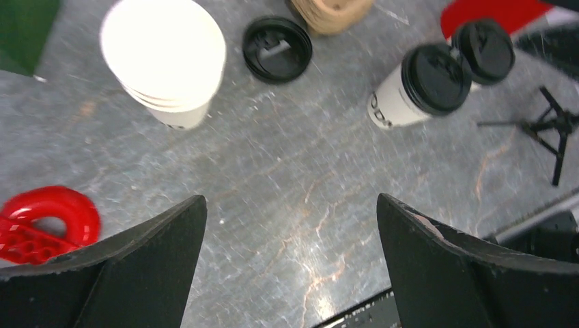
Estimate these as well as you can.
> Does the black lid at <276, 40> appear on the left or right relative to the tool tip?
Left
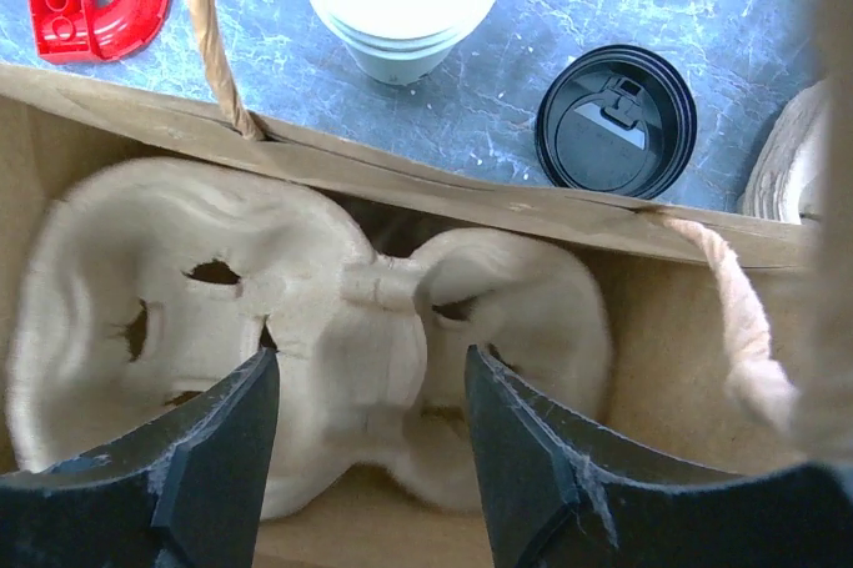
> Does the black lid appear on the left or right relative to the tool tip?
Right
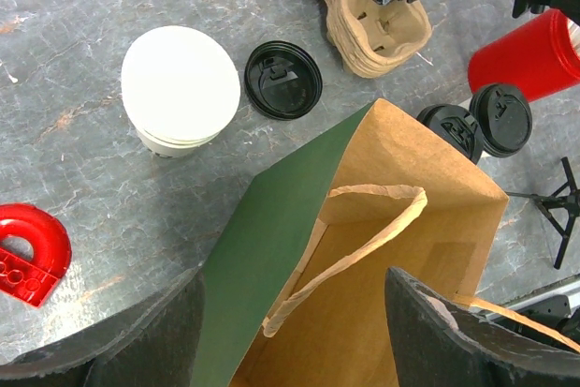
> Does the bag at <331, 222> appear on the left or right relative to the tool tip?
Right
